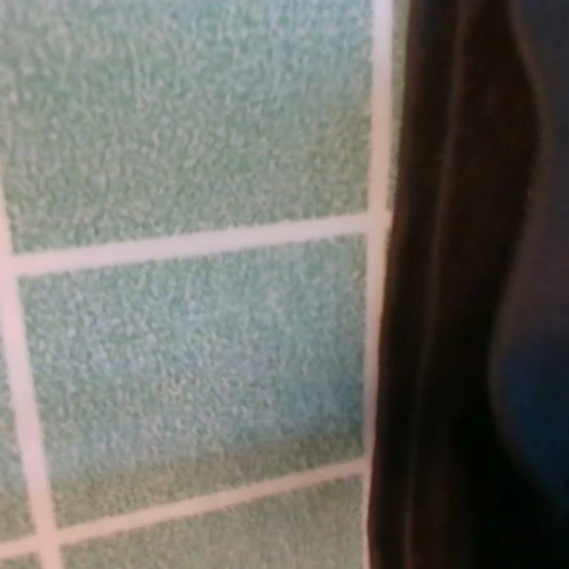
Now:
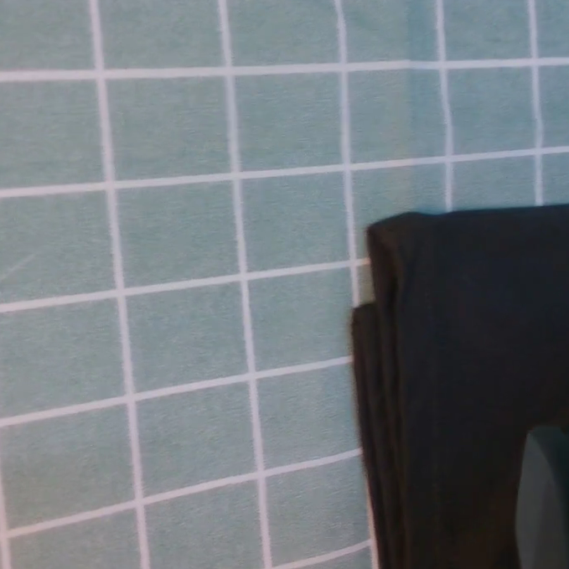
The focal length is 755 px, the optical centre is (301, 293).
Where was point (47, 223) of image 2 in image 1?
out of view
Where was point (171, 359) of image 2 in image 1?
[155, 447]
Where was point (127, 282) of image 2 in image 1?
[21, 238]
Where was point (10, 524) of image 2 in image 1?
out of view
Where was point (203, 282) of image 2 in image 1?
[259, 238]
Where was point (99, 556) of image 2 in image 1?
out of view
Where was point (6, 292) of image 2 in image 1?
out of view
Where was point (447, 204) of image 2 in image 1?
out of view
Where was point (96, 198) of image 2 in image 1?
out of view
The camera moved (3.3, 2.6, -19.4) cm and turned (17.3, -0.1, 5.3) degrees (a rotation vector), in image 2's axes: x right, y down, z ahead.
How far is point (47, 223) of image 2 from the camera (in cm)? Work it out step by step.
Same point in image 1: out of view, so can't triangulate
Depth ≈ 26.6 cm
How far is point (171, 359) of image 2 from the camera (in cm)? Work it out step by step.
Same point in image 1: (155, 447)
Lens distortion: small
With the camera's turn undone = (155, 447) rotated by (-17.3, 0.1, -5.3) degrees = (167, 723)
Shift in y = 723 - 359 = 364 px
Pixels from centre = 723 - 293 = 430 px
Depth = (focal length * move down - pixels from centre * move ahead) / shift = (755 * 2.6 - 430 * (-19.4)) / 364 = (1963 - (-8342)) / 364 = 10305 / 364 = 28.3 cm
